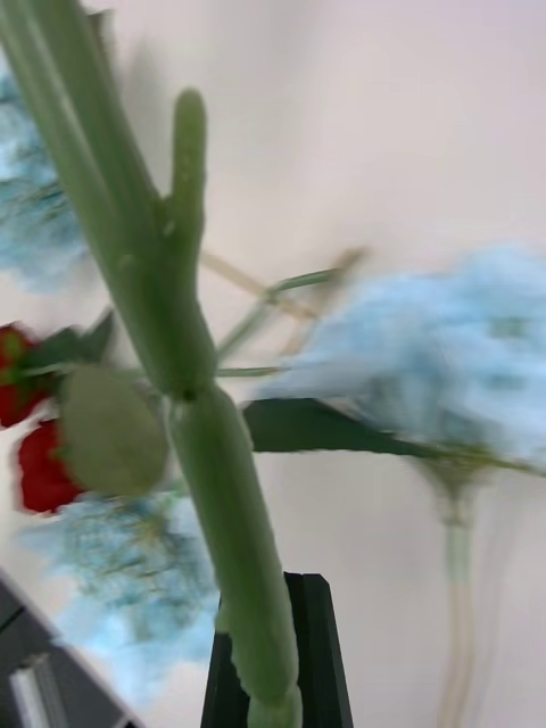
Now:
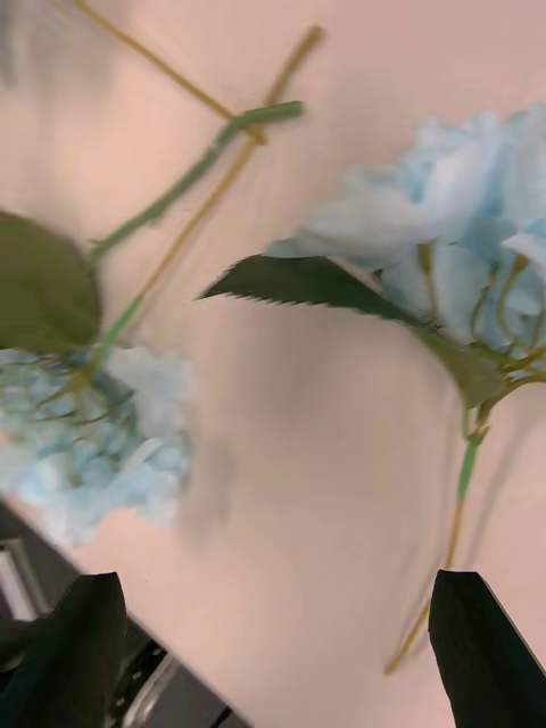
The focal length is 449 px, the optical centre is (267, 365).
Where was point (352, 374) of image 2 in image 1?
[403, 531]
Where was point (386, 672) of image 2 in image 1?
out of view
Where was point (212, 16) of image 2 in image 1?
[263, 232]
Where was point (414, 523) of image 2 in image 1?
[480, 683]
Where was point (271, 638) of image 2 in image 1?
out of view
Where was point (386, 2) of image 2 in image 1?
[408, 233]
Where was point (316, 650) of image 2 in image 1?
out of view
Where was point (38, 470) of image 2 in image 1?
[107, 623]
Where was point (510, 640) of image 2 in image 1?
on the gripper
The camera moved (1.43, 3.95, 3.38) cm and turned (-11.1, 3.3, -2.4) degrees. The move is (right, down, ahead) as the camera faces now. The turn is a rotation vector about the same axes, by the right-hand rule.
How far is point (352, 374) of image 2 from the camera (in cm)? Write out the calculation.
Match in image 1: (403, 531)
Lens distortion: small
With the camera's turn undone = (403, 531) rotated by (11.1, -3.3, 2.4) degrees = (364, 441)
Parallax in y = 441 - 374 = 67 px
Pixels from centre = 441 - 365 = 76 px
Depth = (focal length × move down - pixels from centre × move ahead) / parallax = (449 × 3.95 - 76 × 3.38) / 67 = (1773.55 - 256.88) / 67 = 1516.67 / 67 = 22.6 cm
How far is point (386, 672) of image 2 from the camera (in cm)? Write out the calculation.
Match in image 1: out of view, so can't triangulate
Depth by eye ≈ 25.9 cm
